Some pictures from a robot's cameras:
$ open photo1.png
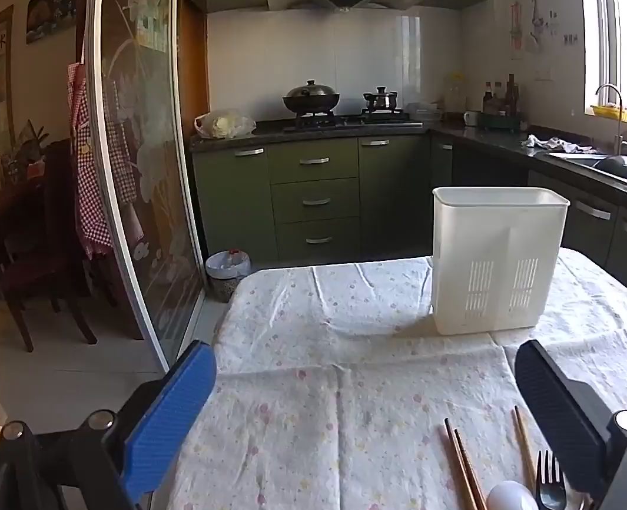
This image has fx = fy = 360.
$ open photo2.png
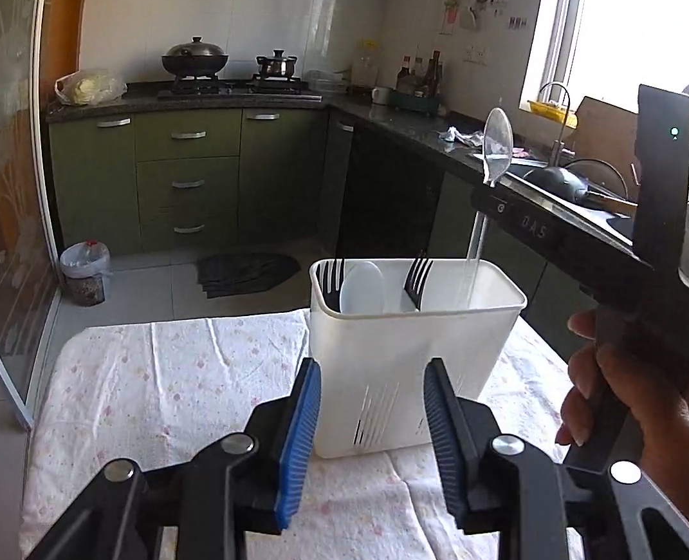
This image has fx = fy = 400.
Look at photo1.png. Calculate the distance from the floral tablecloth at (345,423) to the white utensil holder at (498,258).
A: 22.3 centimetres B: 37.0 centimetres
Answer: A: 22.3 centimetres
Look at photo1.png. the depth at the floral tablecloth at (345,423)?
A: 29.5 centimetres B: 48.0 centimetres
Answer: A: 29.5 centimetres
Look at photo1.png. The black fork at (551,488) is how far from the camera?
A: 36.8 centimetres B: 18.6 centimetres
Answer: B: 18.6 centimetres
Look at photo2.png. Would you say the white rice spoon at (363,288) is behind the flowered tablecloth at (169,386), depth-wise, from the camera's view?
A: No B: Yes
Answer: A: No
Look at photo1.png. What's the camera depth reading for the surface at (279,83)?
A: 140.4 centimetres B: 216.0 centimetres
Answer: B: 216.0 centimetres
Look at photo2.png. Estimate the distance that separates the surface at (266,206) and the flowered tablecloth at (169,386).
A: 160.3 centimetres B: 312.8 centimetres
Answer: A: 160.3 centimetres
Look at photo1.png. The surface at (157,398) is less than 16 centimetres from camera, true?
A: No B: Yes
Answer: B: Yes
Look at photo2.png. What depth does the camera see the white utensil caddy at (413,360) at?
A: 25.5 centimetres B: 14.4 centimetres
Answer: A: 25.5 centimetres
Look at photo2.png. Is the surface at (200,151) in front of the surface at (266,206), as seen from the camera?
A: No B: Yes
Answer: B: Yes
